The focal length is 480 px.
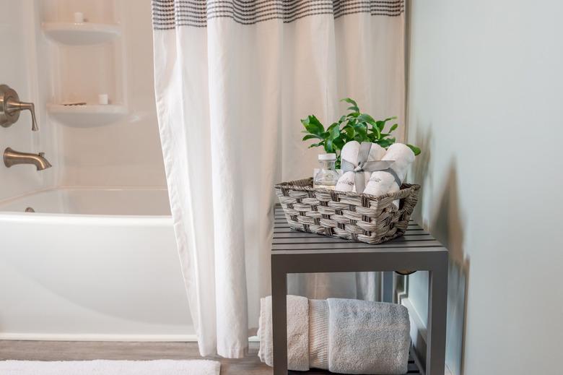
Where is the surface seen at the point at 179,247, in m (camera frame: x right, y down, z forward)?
(-0.34, 0.20, 1.58)

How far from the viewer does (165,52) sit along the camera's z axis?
1.52m

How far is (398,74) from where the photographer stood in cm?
159

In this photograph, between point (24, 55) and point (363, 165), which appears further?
point (24, 55)

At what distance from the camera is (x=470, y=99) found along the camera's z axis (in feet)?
3.40

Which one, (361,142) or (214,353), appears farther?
(214,353)

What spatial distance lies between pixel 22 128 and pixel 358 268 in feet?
6.43

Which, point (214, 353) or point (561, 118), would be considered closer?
point (561, 118)

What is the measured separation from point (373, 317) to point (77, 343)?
3.77 feet

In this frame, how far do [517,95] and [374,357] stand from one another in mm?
753

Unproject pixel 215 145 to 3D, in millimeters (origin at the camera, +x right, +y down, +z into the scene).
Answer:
(-202, -128, 1467)

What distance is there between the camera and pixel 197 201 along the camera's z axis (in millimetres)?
1550

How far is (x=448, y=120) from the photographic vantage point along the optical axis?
1.19 metres

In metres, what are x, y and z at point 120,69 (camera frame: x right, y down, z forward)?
(-0.86, -0.63, 2.57)

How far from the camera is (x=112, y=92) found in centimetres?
259

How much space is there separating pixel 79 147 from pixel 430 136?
78.3 inches

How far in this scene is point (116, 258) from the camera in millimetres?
1669

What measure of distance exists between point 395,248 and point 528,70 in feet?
1.52

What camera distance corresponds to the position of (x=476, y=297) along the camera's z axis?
1.03m

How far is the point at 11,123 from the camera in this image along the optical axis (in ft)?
7.18

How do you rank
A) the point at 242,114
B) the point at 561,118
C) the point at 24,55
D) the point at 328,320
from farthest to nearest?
the point at 24,55 → the point at 242,114 → the point at 328,320 → the point at 561,118

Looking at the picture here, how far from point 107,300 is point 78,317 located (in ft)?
0.49

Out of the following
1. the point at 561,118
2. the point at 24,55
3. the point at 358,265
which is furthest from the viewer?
the point at 24,55
